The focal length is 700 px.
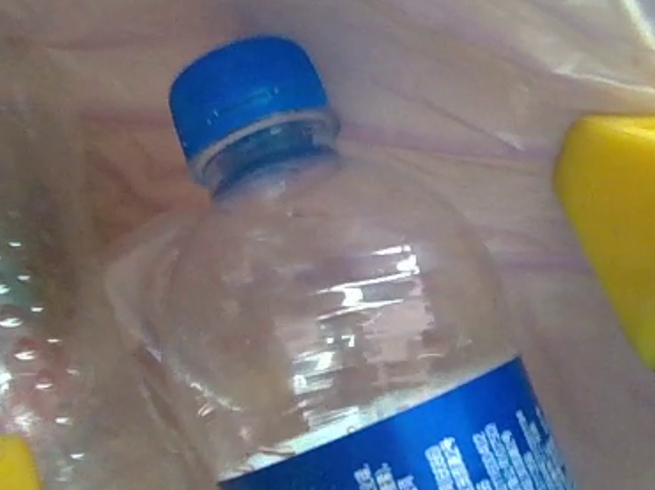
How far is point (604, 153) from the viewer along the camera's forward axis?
112 millimetres

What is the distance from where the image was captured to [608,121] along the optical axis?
112 mm

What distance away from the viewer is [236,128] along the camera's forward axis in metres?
0.13

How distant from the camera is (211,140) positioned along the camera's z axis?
12.7 cm

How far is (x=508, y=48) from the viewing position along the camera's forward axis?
108 millimetres

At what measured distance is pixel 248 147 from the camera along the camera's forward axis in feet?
0.41

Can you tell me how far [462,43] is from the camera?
110 mm

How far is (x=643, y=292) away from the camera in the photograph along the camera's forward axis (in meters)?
0.11

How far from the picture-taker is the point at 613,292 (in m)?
0.12
